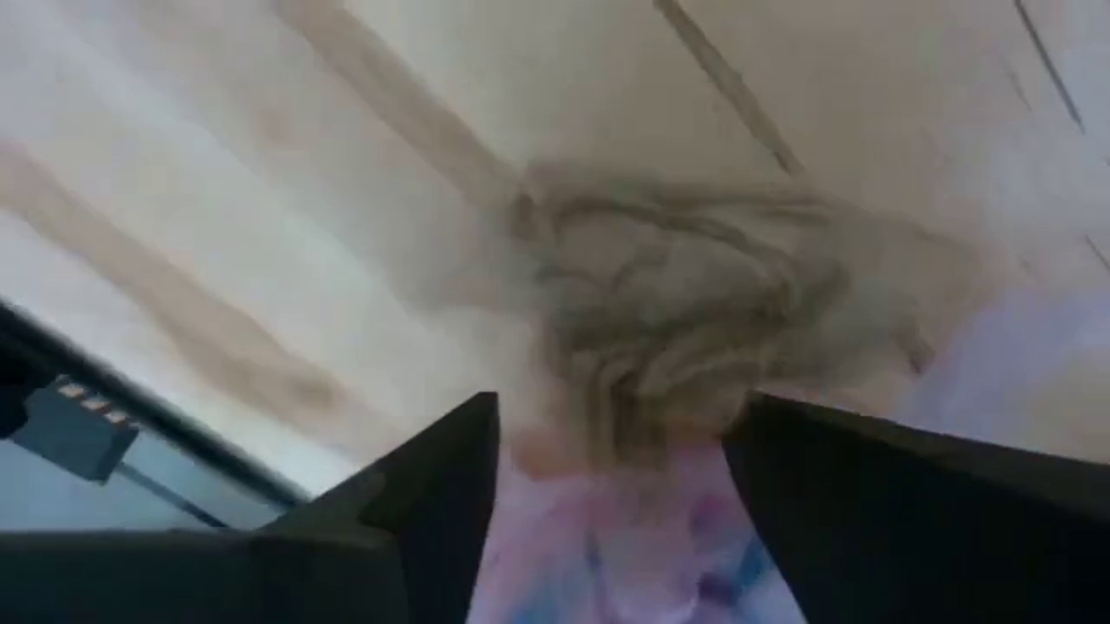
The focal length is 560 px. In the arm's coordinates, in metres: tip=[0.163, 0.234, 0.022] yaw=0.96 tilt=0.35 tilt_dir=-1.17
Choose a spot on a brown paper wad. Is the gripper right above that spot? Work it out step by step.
Brown paper wad: pixel (677, 330)
Where the gripper would land: (624, 330)
Error right in the image ≈ 0.012 m
Error up in the image ≈ 0.002 m
Image right, in the arm's axes = (cos(yaw), sin(yaw)) = (cos(0.96), sin(0.96)) = (0.574, 0.819)
Image up, in the arm's axes = (-sin(yaw), cos(yaw)) = (-0.819, 0.574)
Move = error right * image right + error up * image up = 0.012 * (0.574, 0.819) + 0.002 * (-0.819, 0.574) = (0.005, 0.011) m
New position = tip + move = (0.163, 0.234) + (0.005, 0.011) = (0.168, 0.245) m
Length of the move = sqrt(0.005^2 + 0.011^2) = 0.012 m
Lined up (within 0.02 m)? 0.012 < 0.02, so yes
